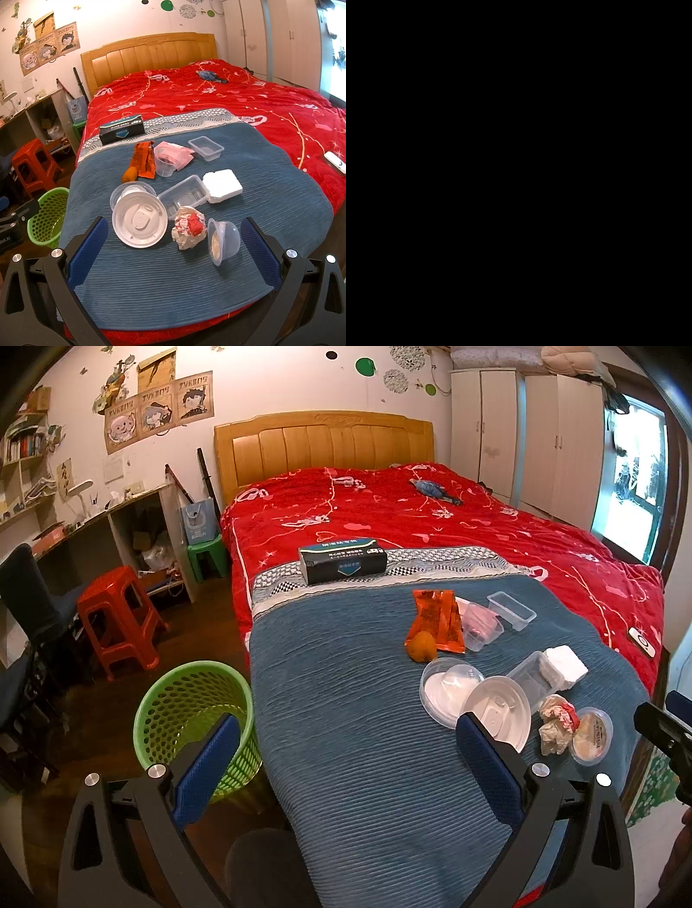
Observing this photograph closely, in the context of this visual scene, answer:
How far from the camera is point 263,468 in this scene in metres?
1.475

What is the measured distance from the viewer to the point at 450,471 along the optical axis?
156.2 cm

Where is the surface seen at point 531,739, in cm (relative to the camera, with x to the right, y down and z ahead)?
(21.7, 11.6, 23.9)

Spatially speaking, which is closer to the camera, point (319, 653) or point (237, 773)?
point (319, 653)

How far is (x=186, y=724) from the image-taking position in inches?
21.60

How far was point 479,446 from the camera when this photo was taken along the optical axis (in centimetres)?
163.3

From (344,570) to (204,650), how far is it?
0.929 meters

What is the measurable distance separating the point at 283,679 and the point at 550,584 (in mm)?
679

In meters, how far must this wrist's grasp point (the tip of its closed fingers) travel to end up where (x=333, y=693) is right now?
0.193

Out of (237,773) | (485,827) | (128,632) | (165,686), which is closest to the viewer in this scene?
(485,827)

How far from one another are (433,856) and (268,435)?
204.7 centimetres

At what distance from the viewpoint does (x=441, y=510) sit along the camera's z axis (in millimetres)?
1087

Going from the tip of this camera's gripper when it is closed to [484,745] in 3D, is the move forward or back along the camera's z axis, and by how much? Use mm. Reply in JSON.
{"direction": "back", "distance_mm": 50}

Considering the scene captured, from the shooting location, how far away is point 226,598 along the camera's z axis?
148.9 centimetres

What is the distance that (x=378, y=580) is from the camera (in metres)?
0.537

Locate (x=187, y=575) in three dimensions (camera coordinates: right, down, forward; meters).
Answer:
(-1.001, -0.413, 1.455)

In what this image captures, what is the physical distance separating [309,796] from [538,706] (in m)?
0.265

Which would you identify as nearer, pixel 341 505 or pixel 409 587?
pixel 409 587

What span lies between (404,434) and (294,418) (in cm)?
92.0

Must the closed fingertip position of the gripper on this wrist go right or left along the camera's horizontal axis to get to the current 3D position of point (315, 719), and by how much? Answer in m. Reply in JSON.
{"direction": "left", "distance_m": 0.034}

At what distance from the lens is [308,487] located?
133.6 centimetres

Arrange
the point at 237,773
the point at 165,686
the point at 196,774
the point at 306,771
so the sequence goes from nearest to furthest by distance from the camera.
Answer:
the point at 196,774 < the point at 306,771 < the point at 237,773 < the point at 165,686

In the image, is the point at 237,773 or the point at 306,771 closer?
the point at 306,771

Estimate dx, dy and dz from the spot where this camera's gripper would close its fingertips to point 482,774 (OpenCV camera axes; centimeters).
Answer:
(5.0, 1.4, -5.2)

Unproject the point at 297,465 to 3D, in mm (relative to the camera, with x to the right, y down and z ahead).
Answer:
(-330, -1213, 1551)

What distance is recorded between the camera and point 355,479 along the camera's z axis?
1438 mm

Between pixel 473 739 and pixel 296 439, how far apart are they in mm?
2000
